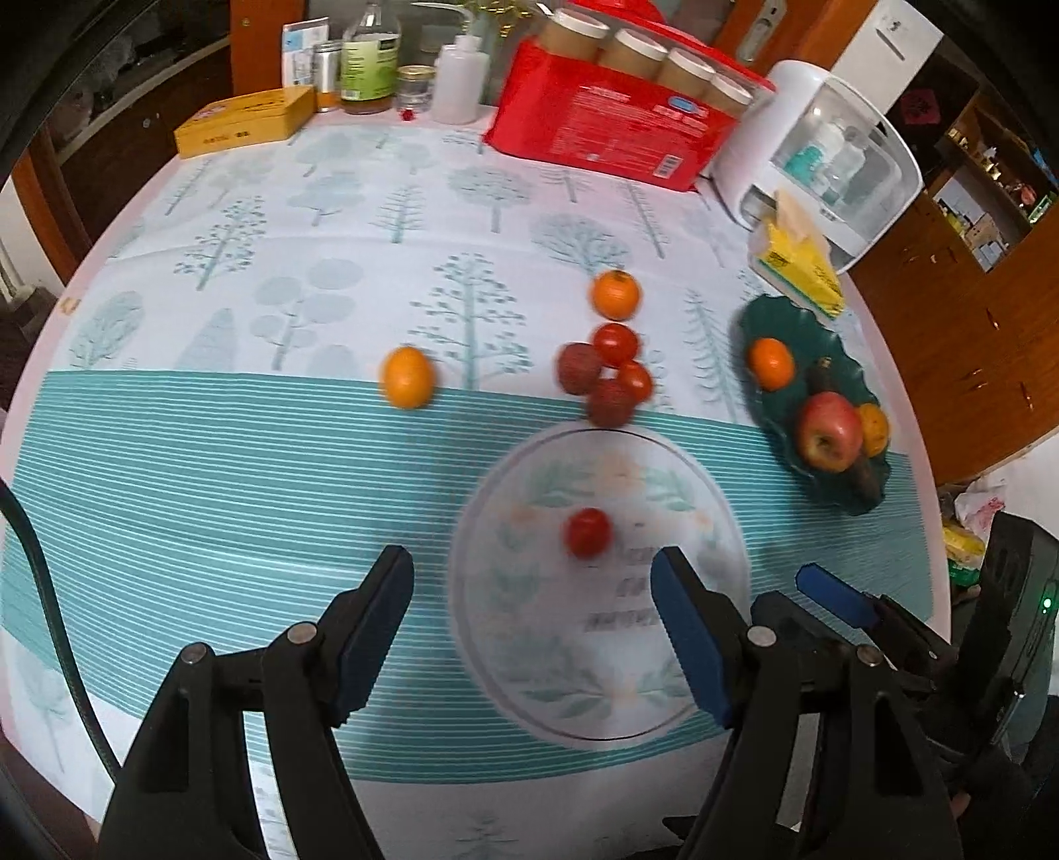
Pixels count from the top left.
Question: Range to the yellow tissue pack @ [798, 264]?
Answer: roughly 36.8cm

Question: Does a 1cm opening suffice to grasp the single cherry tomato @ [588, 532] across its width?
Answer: no

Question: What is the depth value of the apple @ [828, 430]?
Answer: roughly 25.5cm

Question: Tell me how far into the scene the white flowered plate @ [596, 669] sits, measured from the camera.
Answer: roughly 20.0cm

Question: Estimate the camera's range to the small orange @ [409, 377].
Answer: roughly 21.2cm

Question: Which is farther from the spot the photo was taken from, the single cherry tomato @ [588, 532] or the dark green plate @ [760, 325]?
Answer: the dark green plate

